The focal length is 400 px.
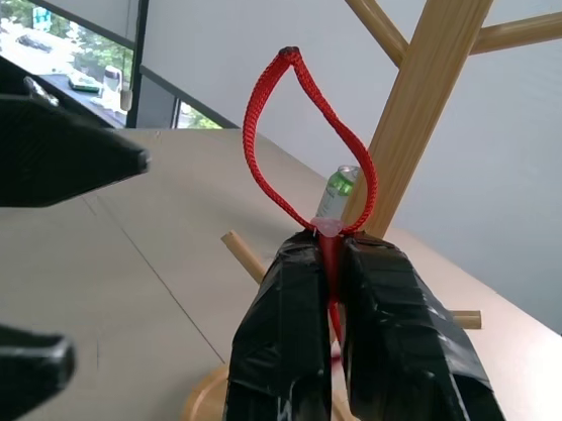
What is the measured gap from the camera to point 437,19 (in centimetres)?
13.4

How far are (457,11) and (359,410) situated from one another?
12.6cm

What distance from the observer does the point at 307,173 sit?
70.8cm

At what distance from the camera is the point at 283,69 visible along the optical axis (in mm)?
84

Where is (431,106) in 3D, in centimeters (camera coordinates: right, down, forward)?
(5.3, -3.7, 14.1)

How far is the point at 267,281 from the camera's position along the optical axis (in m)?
0.07

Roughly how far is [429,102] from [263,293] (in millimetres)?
104

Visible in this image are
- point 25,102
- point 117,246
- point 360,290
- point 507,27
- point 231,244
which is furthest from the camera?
point 117,246

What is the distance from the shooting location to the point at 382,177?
6.07 inches

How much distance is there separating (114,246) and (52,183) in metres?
0.32

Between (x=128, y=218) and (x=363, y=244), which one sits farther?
(x=128, y=218)

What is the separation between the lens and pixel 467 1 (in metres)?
0.13

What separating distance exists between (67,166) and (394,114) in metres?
0.11

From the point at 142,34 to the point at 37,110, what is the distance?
1290mm

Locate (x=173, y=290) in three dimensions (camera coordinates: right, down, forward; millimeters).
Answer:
(-100, 75, 373)

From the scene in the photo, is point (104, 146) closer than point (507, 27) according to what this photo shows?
Yes

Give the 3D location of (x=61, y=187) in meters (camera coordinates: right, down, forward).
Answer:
(-0.057, -0.006, 0.104)

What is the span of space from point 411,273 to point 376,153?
89mm

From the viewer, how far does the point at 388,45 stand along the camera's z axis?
0.16 meters

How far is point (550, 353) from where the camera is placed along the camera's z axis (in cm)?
45.6

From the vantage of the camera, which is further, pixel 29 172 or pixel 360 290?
pixel 29 172

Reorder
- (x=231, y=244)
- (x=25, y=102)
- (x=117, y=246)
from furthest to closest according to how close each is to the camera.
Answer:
(x=117, y=246), (x=231, y=244), (x=25, y=102)

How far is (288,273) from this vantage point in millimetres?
71
